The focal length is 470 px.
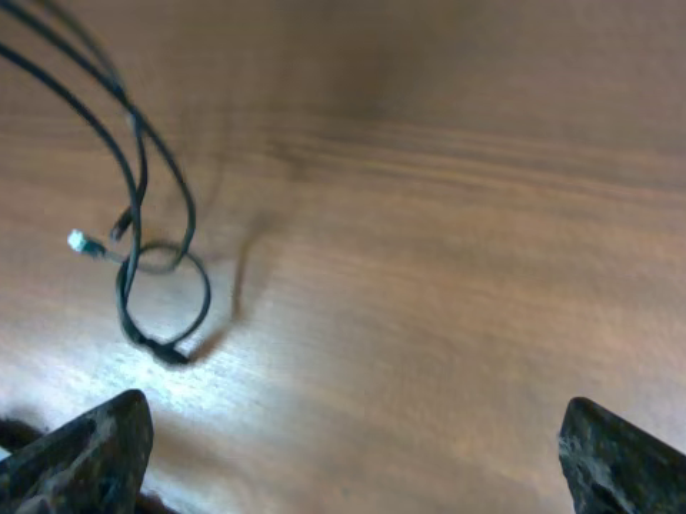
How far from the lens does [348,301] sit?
1.126 ft

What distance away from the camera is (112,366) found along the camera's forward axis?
0.456 m

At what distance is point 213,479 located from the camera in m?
0.395

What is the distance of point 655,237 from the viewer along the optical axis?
25.6cm

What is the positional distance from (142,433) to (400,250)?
0.250 metres

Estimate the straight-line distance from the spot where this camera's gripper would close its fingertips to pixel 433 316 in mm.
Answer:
227

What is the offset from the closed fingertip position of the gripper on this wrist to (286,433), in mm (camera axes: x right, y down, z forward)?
(-47, 103, 268)

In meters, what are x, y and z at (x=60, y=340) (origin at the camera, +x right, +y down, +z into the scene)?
(-0.295, 0.087, 0.494)

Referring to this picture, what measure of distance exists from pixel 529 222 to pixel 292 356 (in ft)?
0.658

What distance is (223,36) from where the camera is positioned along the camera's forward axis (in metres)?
0.410

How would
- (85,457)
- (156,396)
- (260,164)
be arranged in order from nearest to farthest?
(85,457) → (260,164) → (156,396)

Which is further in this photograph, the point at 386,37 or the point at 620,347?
the point at 386,37

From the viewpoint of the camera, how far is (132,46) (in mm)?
463

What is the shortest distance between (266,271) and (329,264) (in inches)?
2.28

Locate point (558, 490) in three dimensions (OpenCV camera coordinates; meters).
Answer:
(0.130, 0.141, 0.274)

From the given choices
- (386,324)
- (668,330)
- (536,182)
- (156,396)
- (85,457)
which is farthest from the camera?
(156,396)

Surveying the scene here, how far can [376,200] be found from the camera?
0.336m

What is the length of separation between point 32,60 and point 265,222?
0.386 metres

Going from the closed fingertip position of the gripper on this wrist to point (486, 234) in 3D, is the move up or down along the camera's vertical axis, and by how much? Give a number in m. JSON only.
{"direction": "up", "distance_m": 0.049}

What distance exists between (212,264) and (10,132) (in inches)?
13.76

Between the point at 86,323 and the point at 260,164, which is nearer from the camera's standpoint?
the point at 260,164

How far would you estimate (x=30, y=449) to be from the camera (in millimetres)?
70

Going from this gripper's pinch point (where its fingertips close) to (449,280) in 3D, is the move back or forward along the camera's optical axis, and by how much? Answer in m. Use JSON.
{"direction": "forward", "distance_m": 0.215}

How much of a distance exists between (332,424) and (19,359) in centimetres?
39.6

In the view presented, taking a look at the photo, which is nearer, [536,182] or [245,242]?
[536,182]

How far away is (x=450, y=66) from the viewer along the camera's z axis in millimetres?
315

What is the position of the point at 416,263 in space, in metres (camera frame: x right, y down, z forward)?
(0.051, 0.004, 0.320)
